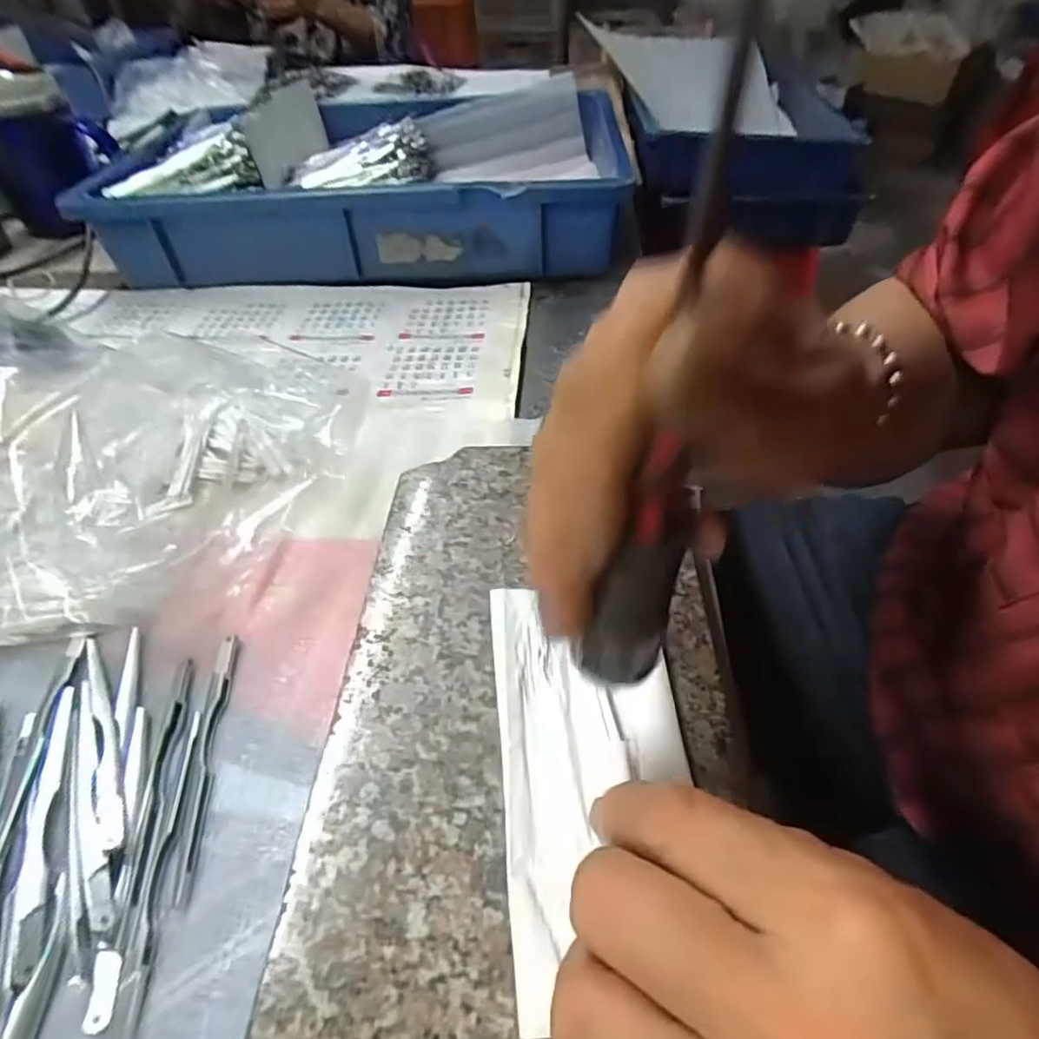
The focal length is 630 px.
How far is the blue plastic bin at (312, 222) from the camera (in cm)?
58.3
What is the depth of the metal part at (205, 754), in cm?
23.5
